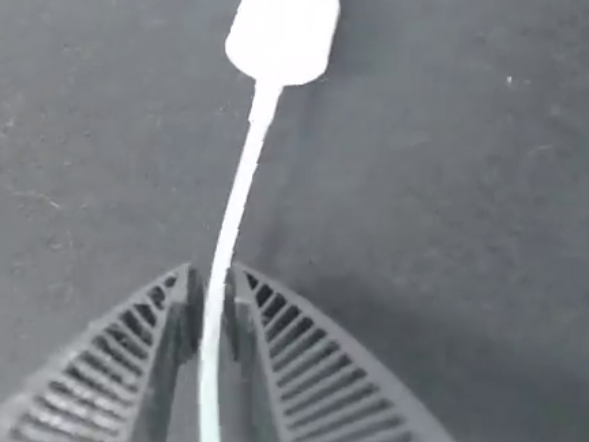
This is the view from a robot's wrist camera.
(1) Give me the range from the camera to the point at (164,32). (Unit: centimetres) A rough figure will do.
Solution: 18 cm
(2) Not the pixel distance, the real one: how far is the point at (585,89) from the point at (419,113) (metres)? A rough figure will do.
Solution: 0.04 m
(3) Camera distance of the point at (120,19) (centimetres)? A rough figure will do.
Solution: 19 cm
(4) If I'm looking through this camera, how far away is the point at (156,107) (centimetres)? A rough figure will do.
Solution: 17 cm
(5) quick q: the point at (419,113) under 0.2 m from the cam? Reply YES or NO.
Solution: YES
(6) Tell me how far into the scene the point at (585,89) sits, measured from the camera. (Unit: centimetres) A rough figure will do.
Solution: 14 cm
